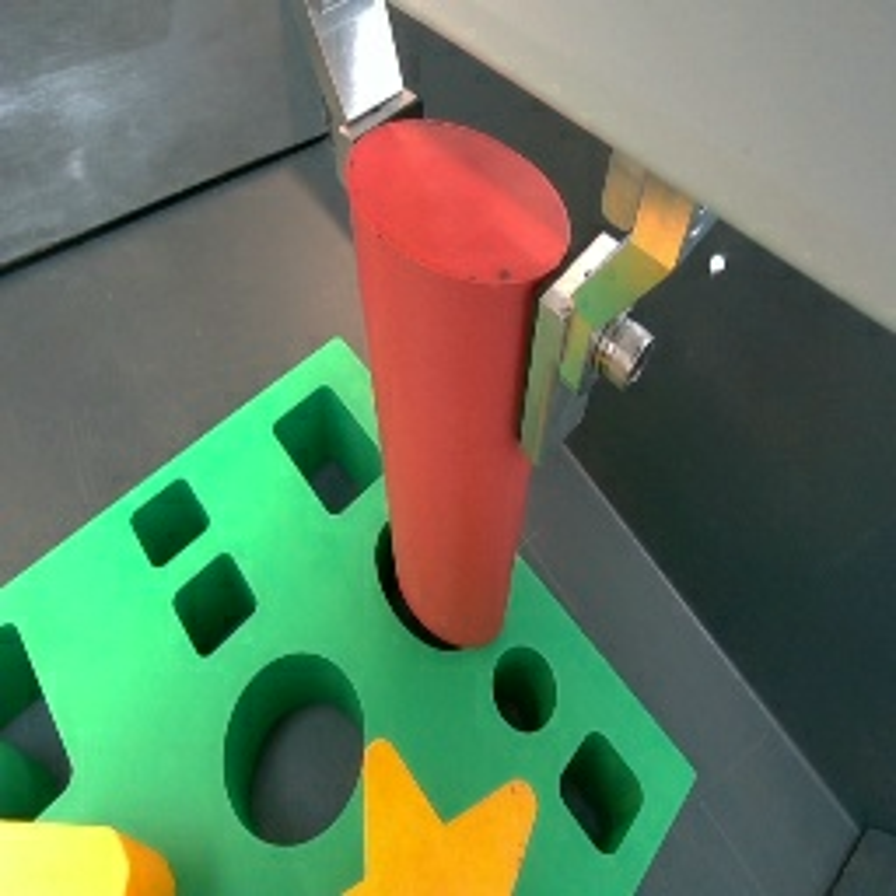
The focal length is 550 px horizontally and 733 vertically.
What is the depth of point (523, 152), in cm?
31.8
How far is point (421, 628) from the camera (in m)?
0.283
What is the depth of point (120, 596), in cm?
22.6
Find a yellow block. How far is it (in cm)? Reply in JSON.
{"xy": [411, 852], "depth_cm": 10.3}
